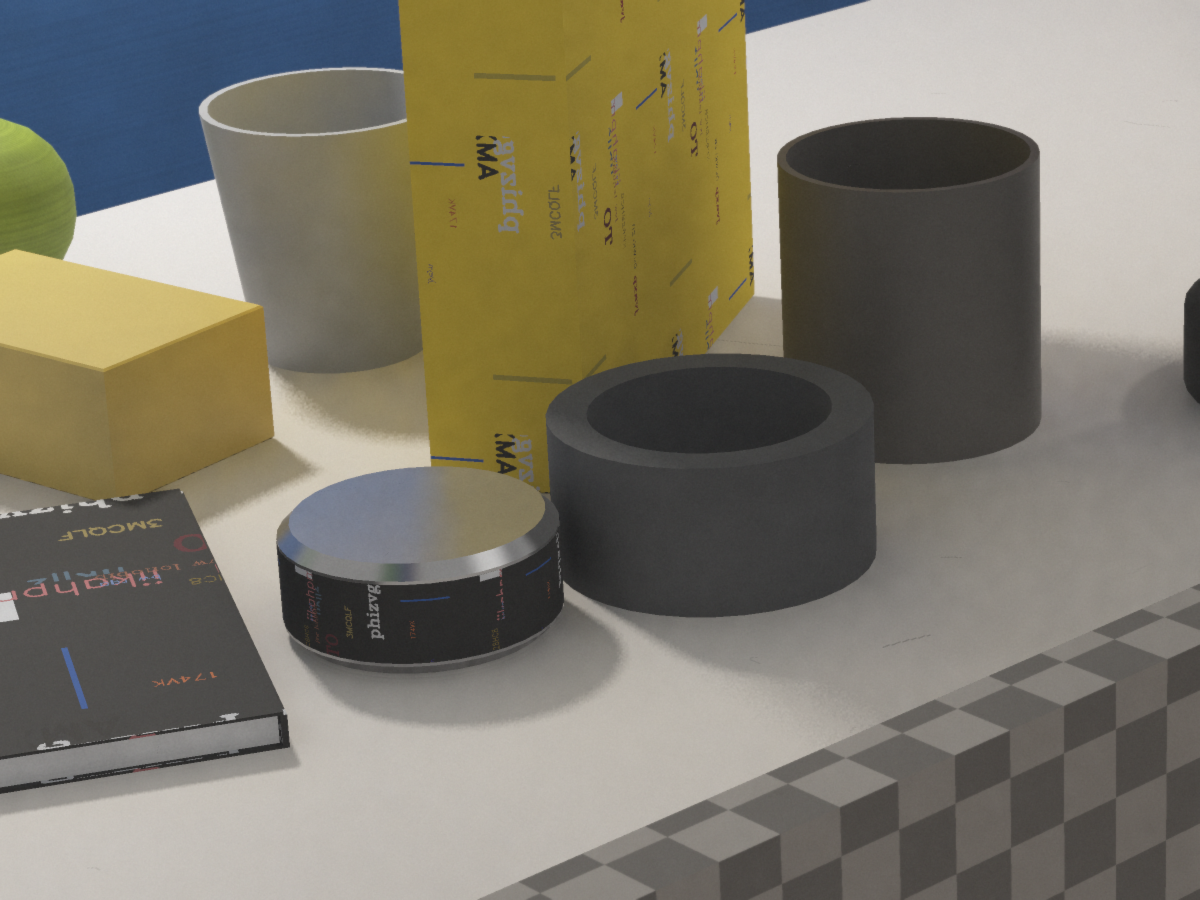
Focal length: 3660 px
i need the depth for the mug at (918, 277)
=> roughly 1.19 meters
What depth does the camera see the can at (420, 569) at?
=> roughly 1.06 meters
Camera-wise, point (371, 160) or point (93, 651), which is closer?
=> point (93, 651)
